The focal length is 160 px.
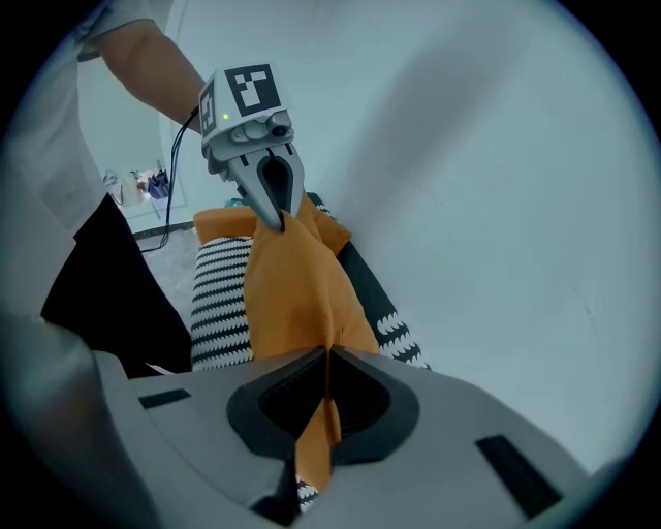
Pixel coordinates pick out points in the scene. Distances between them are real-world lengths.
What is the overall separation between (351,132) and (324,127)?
10.48 inches

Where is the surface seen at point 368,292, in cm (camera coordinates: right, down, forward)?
(12.5, 8.4, 50.4)

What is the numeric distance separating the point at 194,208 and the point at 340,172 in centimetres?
151.5

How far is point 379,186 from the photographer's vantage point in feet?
1.491

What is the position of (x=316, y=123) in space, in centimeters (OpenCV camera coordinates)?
(-7.7, -81.6, 70.0)

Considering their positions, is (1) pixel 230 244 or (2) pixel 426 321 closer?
(2) pixel 426 321

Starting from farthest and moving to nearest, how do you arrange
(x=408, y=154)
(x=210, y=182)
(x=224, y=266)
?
(x=210, y=182), (x=224, y=266), (x=408, y=154)

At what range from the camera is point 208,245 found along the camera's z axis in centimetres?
73.6

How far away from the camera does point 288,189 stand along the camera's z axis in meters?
0.189

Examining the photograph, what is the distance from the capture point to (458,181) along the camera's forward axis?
9.92 inches

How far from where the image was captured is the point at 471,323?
0.884 ft

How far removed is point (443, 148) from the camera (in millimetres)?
253

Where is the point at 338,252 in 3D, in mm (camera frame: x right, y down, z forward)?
(29, -53, 553)

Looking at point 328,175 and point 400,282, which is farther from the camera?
point 328,175

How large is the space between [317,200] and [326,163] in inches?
7.96

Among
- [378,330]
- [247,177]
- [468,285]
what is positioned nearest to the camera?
[247,177]

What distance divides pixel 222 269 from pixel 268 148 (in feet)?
2.221

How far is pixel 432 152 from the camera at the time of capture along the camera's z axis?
280mm

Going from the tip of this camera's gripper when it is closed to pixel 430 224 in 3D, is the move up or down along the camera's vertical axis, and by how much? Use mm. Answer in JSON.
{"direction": "up", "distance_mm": 158}

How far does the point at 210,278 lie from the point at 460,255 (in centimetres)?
89.6

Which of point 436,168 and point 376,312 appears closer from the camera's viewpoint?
point 436,168

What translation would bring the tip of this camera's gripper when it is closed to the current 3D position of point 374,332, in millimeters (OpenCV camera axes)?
(140, 142, 336)

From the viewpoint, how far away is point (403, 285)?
441mm

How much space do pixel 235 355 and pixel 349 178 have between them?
0.794 metres

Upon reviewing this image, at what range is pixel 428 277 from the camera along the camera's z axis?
36.6 cm

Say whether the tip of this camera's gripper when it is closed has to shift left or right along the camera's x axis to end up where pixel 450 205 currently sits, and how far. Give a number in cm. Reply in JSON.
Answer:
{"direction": "right", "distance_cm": 27.3}

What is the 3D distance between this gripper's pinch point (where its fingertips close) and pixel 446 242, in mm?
359
